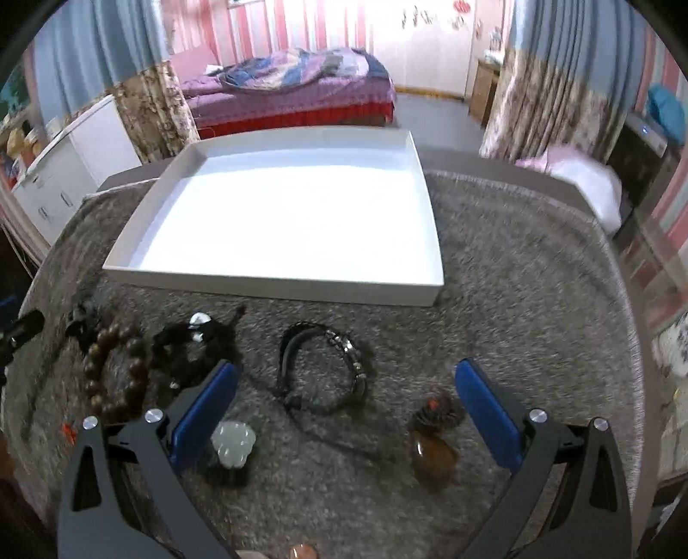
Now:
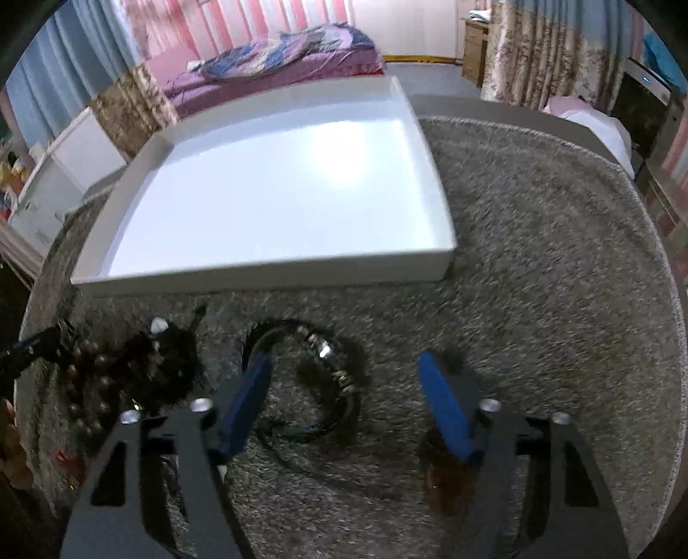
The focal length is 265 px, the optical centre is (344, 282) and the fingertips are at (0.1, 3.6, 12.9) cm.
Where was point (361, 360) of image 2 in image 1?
[369, 357]
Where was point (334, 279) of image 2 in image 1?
[352, 298]
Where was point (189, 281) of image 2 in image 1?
[229, 285]
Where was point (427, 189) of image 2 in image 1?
[425, 237]
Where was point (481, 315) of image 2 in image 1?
[458, 334]
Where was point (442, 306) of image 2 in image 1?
[430, 324]
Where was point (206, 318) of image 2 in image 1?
[245, 317]
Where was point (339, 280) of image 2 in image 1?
[357, 299]
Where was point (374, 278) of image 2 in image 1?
[382, 300]
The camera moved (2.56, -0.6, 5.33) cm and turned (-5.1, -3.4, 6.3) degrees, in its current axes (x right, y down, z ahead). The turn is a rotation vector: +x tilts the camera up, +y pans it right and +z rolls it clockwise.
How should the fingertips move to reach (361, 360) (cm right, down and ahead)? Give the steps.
In image 1: (369, 357)
Lens distortion: small
Without the rotation = (369, 357) rotated by (5.1, 3.4, -6.3) degrees = (391, 329)
Parallax in y = 329 - 360 = -31 px
Pixels from centre = 329 - 282 = 47 px
Depth = (focal length * move down - pixels from centre * move ahead) / parallax = (265 * (-0.6) - 47 * 5.33) / (-31) = (-159 - 250.51) / (-31) = -409.51 / (-31) = 13.2 cm
Right of the camera = (x - centre x) * depth / focal length = (361 - 344) * 13.2 / 265 = 0.8 cm
Down from the camera = (y - centre y) * depth / focal length = (360 - 282) * 13.2 / 265 = 3.9 cm
From the fingertips = (right, down, depth) - fingertips = (0.8, 3.9, 13.2) - (0.1, 3.6, 12.9) = (0.7, 0.3, 0.3) cm
Between the fingers? yes
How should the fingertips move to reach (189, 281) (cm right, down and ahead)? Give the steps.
In image 1: (229, 285)
Lens distortion: too large to triangulate
Estimated depth ~ 15.0 cm
Right of the camera ~ -9.9 cm
Down from the camera ~ -0.1 cm
From the fingertips = (right, down, depth) - fingertips = (-9.9, -0.1, 15.0) - (0.1, 3.6, 12.9) = (-10.0, -3.7, 2.1) cm
Between the fingers? no
